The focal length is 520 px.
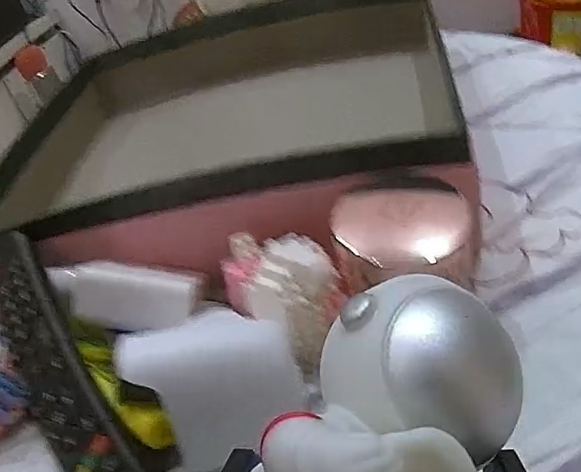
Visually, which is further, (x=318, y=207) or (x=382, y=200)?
(x=318, y=207)

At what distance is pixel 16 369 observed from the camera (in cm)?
20.0

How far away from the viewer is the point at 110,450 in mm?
153

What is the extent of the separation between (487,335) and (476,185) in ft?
0.317

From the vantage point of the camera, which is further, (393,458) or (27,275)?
(27,275)

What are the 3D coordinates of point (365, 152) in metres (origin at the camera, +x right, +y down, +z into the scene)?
(0.026, -0.030, 0.183)

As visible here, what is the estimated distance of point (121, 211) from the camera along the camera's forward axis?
21.3 cm

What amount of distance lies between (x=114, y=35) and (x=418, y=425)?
139.1cm

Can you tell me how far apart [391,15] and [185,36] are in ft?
0.523

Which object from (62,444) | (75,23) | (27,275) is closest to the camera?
(62,444)

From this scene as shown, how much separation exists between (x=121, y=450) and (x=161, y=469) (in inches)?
0.56

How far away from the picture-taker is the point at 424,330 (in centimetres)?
9.7

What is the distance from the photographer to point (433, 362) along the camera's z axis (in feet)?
0.309

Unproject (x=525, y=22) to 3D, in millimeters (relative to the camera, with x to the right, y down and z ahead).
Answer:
(469, -477, 953)

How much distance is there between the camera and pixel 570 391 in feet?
0.486

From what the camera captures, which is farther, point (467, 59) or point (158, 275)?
point (467, 59)

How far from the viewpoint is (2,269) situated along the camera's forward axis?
0.708 feet

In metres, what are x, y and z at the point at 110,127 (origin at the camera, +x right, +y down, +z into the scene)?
(-0.152, -0.095, 0.415)

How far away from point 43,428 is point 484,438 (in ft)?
0.551

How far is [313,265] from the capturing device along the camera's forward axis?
173 millimetres

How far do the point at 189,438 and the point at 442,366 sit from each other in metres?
0.093

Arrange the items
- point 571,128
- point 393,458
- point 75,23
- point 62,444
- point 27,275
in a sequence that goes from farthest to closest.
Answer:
point 75,23, point 571,128, point 27,275, point 62,444, point 393,458

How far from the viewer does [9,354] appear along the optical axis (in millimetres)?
205
